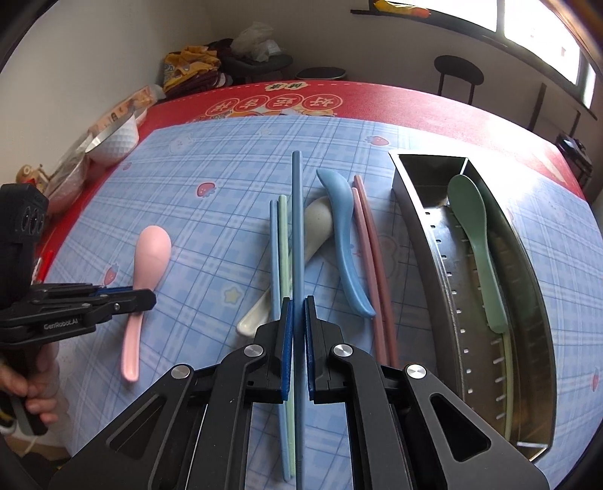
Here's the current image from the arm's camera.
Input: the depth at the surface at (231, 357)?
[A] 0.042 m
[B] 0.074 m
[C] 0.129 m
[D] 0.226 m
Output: [B]
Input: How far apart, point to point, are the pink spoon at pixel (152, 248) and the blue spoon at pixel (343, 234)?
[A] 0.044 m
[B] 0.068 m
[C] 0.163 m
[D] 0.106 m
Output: [C]
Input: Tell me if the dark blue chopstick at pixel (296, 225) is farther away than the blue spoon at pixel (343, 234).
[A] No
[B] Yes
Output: [A]
